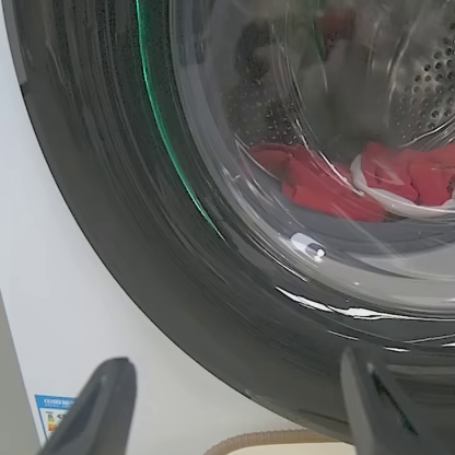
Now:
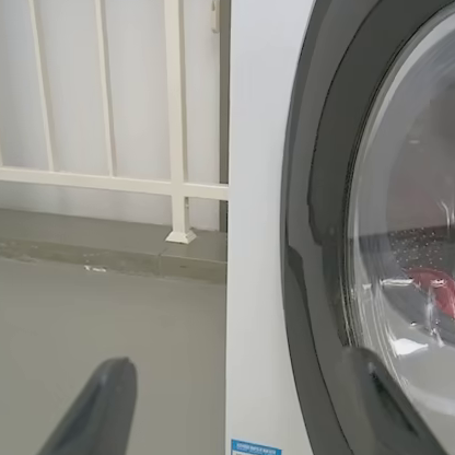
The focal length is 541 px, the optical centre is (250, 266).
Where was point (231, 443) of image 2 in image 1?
[36, 399]
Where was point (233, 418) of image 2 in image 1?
[29, 367]
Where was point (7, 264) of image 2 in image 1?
out of view
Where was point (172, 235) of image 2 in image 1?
out of view
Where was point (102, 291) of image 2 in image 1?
out of view
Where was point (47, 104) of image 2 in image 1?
out of view
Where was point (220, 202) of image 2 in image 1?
hidden
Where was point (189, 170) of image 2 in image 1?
out of view
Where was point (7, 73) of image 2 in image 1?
out of view
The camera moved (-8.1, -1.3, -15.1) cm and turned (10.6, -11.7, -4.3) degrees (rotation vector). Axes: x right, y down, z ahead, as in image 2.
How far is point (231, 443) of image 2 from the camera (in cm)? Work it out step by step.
In image 1: (36, 399)
Lens distortion: small
Without the rotation = (36, 399) rotated by (-10.6, 11.7, 4.3) degrees = (134, 487)
Disparity in x = 134 − 231 = -97 px
Pixels from centre = 134 − 250 = -116 px
Depth = (focal length × move right − pixels from centre × move ahead) ÷ disparity = (541 × (-8.1) − (-116) × (-15.1)) ÷ (-97) = (-4382.1 − 1751.6) ÷ (-97) = -6133.7 ÷ (-97) = 63.2 cm
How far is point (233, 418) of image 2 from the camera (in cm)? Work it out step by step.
In image 1: (29, 367)
Lens distortion: small
Without the rotation = (29, 367) rotated by (-10.6, 11.7, 4.3) degrees = (132, 453)
Disparity in x = 132 − 233 = -101 px
Pixels from centre = 132 − 250 = -118 px
Depth = (focal length × move right − pixels from centre × move ahead) ÷ disparity = (541 × (-8.1) − (-118) × (-15.1)) ÷ (-101) = (-4382.1 − 1781.8) ÷ (-101) = -6163.9 ÷ (-101) = 61.0 cm
